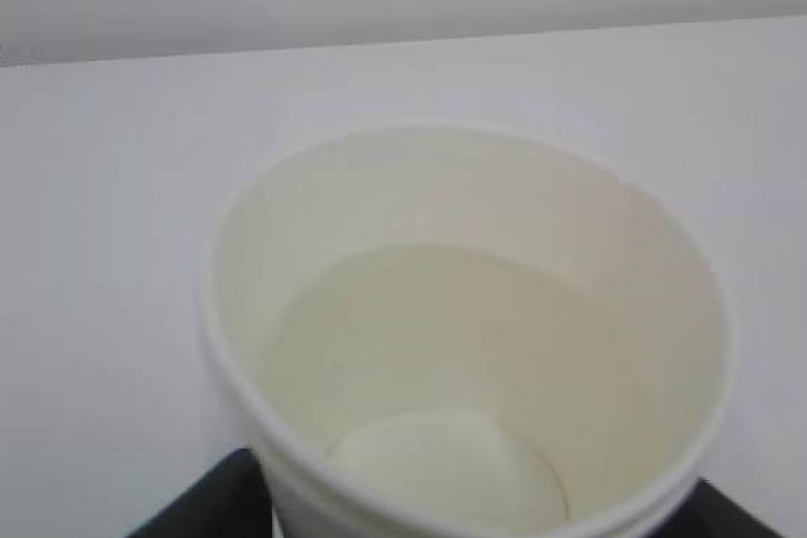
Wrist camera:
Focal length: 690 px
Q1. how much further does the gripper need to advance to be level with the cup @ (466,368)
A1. Still 3.7 centimeters.

